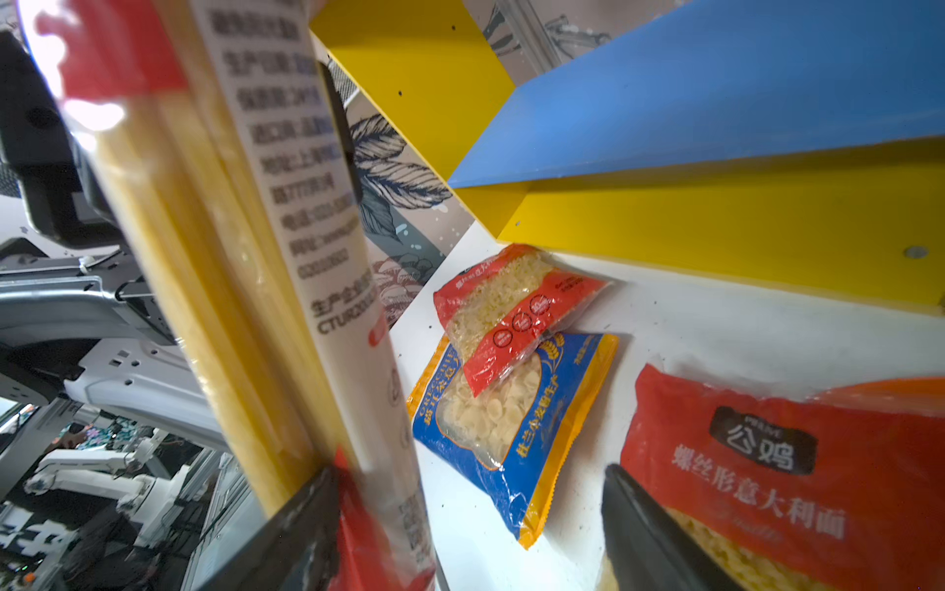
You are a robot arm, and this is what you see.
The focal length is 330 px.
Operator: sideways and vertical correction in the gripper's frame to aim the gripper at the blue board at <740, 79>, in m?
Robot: 0.179 metres right and 0.108 metres up
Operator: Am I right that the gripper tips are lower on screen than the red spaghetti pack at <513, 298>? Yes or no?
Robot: Yes
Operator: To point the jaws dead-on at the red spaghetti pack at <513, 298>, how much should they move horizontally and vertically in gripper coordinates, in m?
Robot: 0.048 metres right and 0.093 metres down
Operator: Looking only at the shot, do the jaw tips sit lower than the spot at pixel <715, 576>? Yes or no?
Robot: No
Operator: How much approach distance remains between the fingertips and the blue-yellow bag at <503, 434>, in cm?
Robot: 16.1 centimetres
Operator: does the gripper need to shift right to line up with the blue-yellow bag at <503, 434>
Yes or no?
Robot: Yes
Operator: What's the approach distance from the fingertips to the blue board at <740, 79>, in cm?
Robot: 19.7 centimetres
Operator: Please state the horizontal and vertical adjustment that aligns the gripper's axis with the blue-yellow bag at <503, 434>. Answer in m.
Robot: 0.030 metres right and 0.163 metres down
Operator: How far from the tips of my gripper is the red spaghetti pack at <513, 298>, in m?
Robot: 0.303 metres
